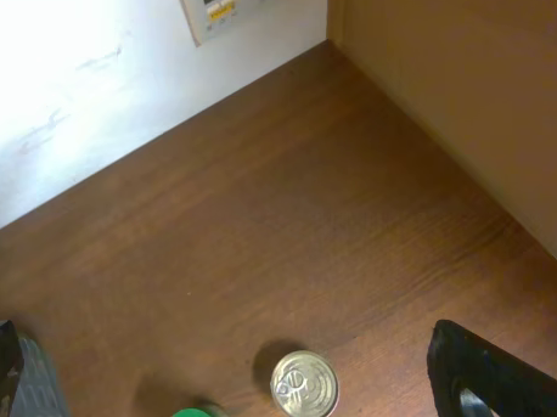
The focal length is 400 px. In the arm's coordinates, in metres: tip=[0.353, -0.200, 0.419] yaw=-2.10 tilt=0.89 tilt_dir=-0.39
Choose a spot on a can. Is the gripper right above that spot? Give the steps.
Can: at (305, 384)
Going straight down, the gripper lands at: (285, 378)
Gap right in the image ≈ 0.023 m
Gap up in the image ≈ -0.006 m
Image right, in the arm's axes = (cos(yaw), sin(yaw)) = (cos(-2.10), sin(-2.10)) = (-0.505, -0.863)
Image up, in the arm's axes = (-sin(yaw), cos(yaw)) = (0.863, -0.505)
Move = gap right × image right + gap up × image up = 0.023 × (-0.505, -0.863) + (-0.006) × (0.863, -0.505) = (-0.017, -0.017) m
New position = tip + move = (0.353, -0.200) + (-0.017, -0.017) = (0.336, -0.217) m
Distance to move = √((-0.017)² + (-0.017)²) = 0.024 m
Lined up (within 0.02 m)? 0.024 ≥ 0.02, so no
